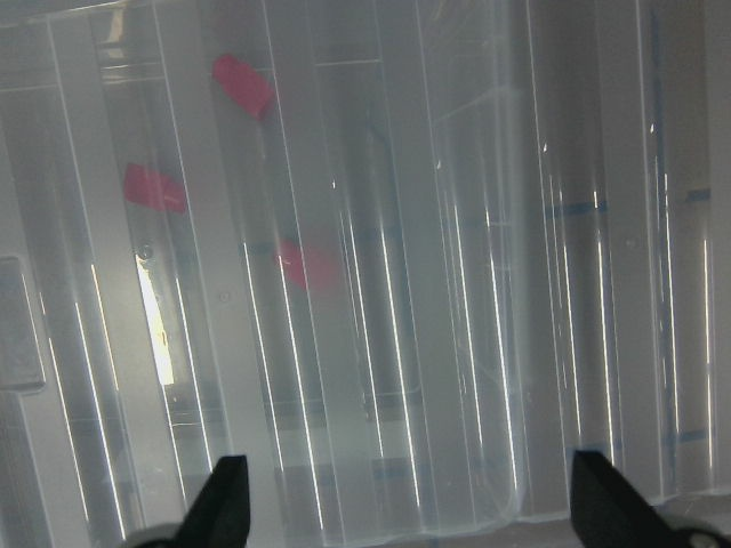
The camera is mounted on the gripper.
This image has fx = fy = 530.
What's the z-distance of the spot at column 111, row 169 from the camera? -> In camera coordinates, the spot at column 111, row 169 has a depth of 30.8 cm.
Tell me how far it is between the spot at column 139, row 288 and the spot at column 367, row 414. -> The distance of the spot at column 139, row 288 from the spot at column 367, row 414 is about 16.0 cm.
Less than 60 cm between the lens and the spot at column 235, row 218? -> Yes
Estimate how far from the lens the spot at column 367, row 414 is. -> From the lens, the spot at column 367, row 414 is about 33.5 cm away.
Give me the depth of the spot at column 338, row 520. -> The spot at column 338, row 520 has a depth from the camera of 34.5 cm.
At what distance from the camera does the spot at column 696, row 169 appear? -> The spot at column 696, row 169 appears at a camera distance of 31.6 cm.
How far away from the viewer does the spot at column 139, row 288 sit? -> Looking through the camera, the spot at column 139, row 288 is about 31.8 cm away.
